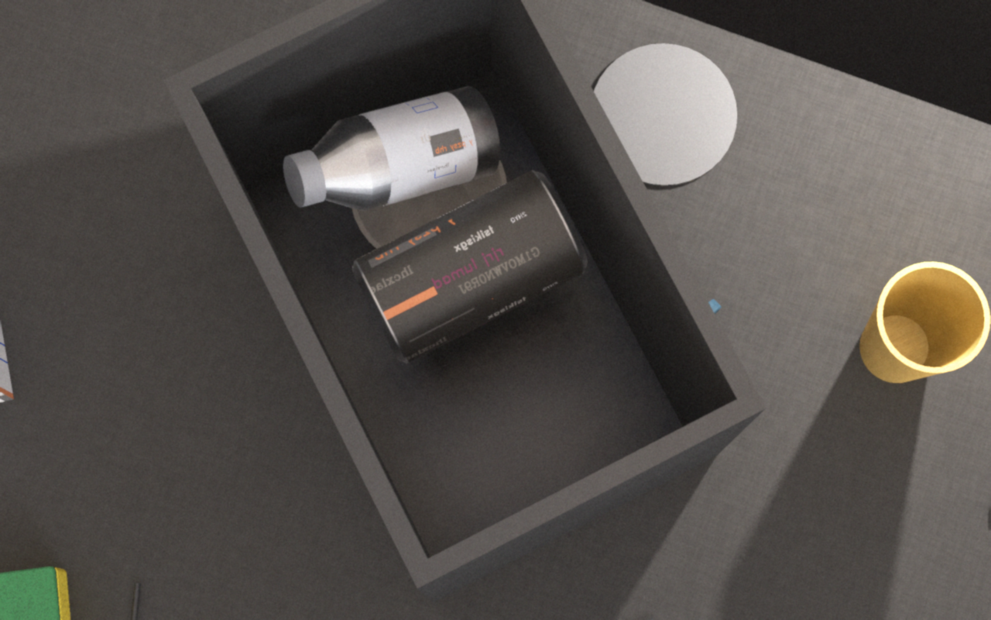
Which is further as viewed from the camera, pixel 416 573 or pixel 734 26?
pixel 734 26

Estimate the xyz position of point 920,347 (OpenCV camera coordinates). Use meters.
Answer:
(0.269, 0.024, 1.164)

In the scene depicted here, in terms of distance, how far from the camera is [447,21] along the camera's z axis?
42.14 inches

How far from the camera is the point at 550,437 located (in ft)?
3.790

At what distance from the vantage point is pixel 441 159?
104.5 cm

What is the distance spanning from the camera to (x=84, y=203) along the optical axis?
46.78 inches

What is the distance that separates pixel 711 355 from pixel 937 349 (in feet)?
0.828

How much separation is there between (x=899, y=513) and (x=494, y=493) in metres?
0.254

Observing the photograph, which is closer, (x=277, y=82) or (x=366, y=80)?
(x=277, y=82)

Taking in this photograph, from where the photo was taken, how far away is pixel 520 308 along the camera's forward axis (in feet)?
3.841

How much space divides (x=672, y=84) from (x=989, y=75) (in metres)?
0.356

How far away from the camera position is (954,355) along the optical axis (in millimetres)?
1099

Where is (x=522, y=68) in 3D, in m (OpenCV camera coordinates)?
(0.016, -0.142, 1.082)

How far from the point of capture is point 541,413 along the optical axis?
1158 millimetres

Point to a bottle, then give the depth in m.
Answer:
[398, 153], 1.032 m

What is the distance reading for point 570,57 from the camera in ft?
3.200

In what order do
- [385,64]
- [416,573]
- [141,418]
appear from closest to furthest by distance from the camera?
[416,573], [385,64], [141,418]

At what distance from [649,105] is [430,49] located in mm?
169
